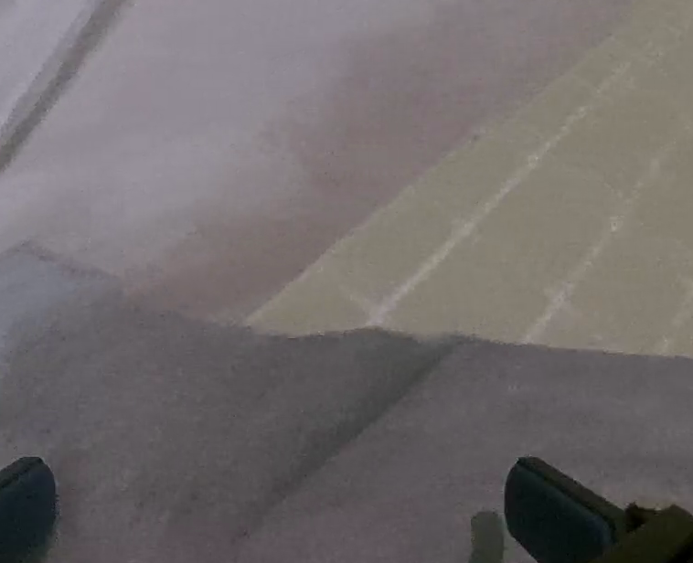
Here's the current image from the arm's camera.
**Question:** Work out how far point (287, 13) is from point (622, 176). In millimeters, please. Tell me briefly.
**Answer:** 153 mm or so.

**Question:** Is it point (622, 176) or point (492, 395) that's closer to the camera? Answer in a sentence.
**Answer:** Point (492, 395) is nearer the lens.

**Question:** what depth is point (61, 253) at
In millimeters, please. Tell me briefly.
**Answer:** Close to 189 mm.

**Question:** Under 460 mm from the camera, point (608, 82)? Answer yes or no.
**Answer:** Yes.

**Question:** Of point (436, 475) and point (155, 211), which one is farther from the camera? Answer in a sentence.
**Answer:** It would be point (155, 211).

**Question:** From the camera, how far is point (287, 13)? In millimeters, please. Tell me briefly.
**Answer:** 271 mm from the camera.

